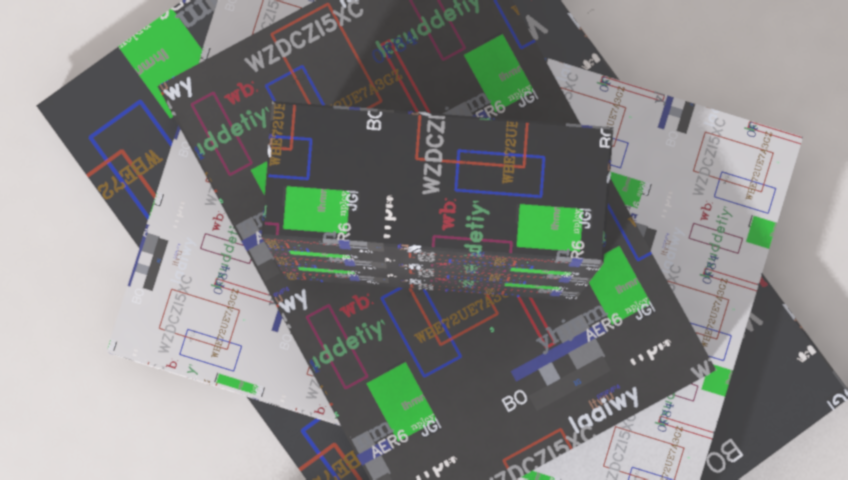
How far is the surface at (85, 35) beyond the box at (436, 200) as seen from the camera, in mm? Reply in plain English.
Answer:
Subtracting the depth of the box at (436, 200) from that of the surface at (85, 35) gives 240 mm.
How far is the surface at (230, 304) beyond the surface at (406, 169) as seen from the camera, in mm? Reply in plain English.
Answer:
Subtracting the depth of the surface at (406, 169) from that of the surface at (230, 304) gives 193 mm.
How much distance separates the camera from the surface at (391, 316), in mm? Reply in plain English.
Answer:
The distance between the lens and the surface at (391, 316) is 1036 mm.
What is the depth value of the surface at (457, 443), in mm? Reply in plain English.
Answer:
The surface at (457, 443) lies at roughly 1033 mm from the camera.
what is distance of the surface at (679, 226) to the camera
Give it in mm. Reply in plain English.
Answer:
The camera sees the surface at (679, 226) at a depth of 1066 mm.
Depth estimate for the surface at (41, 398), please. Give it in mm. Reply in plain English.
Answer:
The surface at (41, 398) sits 1100 mm from the camera.
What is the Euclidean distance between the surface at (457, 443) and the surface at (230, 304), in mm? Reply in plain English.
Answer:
In the real scene, the surface at (457, 443) and the surface at (230, 304) are separated by 94 mm, point to point.
